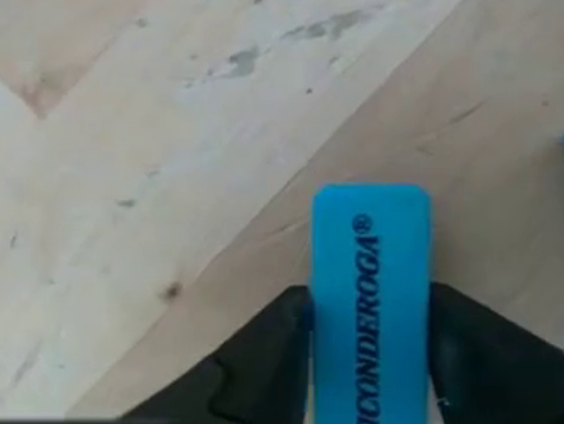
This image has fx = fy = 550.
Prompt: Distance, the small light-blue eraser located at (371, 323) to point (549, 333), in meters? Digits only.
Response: 0.037

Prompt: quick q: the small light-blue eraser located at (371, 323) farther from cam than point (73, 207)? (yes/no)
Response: no

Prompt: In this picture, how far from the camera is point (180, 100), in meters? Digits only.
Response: 0.115

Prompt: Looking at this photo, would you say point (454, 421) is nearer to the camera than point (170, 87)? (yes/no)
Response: yes

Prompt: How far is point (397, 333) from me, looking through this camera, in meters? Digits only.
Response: 0.101

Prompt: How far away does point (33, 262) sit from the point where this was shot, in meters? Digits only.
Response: 0.126

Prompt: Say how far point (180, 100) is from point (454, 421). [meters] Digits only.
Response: 0.080

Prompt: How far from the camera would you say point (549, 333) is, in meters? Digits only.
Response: 0.107

